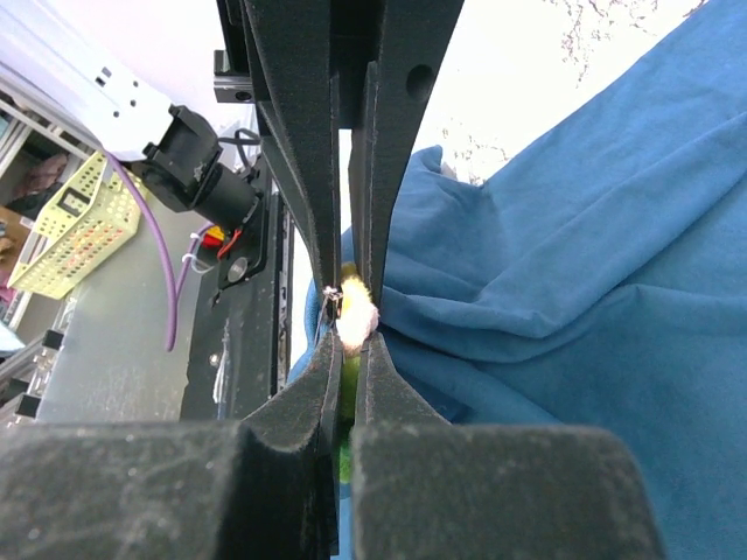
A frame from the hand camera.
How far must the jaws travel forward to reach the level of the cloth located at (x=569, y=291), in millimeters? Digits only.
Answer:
64
